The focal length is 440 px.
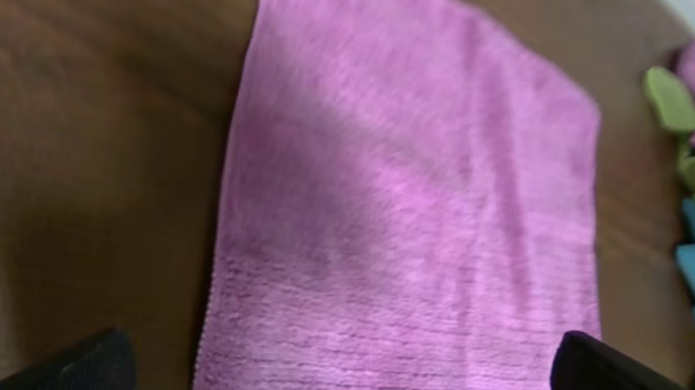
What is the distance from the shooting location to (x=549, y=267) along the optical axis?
311mm

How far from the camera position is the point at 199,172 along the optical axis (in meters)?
0.18

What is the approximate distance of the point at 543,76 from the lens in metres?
0.36

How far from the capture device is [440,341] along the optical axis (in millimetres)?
242

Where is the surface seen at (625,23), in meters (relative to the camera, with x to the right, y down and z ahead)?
(0.302, -0.186, 0.480)

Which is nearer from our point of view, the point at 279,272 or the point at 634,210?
the point at 279,272

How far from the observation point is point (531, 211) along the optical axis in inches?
12.21

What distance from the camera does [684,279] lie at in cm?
44.9

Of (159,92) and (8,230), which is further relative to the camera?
(159,92)

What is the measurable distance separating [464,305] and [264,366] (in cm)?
12.5

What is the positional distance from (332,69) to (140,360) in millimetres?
164

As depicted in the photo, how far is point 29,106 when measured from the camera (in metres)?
0.15

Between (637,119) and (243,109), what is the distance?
42.6 centimetres

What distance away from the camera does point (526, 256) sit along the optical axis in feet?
0.98

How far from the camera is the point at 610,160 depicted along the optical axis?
0.40 meters

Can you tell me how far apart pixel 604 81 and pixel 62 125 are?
1.468ft

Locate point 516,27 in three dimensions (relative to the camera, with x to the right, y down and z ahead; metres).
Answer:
(0.134, -0.132, 0.350)

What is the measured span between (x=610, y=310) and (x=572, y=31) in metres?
0.25

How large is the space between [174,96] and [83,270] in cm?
7.8

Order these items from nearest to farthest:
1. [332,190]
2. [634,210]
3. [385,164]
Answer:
[332,190], [385,164], [634,210]

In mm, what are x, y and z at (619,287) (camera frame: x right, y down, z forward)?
(229, 78, 371)

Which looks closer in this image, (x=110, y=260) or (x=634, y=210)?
(x=110, y=260)

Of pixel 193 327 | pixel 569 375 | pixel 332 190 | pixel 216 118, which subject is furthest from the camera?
pixel 332 190
